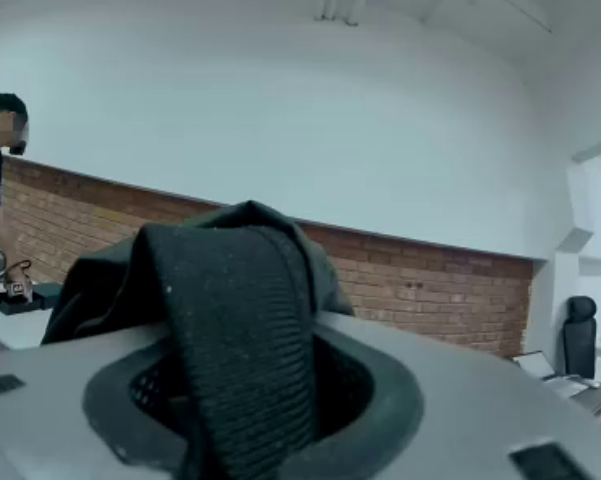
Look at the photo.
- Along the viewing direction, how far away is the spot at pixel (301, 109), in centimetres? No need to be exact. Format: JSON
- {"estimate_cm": 113}
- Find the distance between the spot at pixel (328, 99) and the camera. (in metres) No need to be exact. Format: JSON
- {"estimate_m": 1.16}
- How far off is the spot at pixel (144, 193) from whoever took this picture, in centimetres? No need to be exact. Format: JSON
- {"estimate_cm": 109}
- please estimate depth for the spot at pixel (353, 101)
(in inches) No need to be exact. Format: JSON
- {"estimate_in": 47}
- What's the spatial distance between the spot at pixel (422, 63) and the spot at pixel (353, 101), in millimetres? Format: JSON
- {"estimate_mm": 679}
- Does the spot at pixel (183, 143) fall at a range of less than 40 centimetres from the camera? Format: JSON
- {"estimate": false}
